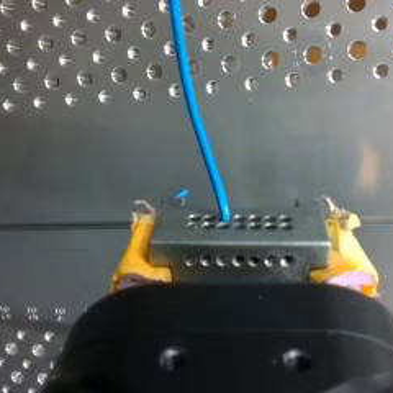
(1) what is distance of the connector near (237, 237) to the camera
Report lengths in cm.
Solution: The connector near (237, 237) sits about 11.6 centimeters away.
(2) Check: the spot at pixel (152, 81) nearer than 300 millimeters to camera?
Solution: Yep.
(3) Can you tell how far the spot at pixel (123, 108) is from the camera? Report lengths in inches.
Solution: About 10.4 inches.
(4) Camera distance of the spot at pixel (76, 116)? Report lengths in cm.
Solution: Its depth is about 27.4 centimeters.
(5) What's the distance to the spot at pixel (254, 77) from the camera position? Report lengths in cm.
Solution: Somewhere near 23.7 centimeters.
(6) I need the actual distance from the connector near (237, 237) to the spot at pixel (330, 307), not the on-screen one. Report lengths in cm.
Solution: Just about 3.7 centimeters.
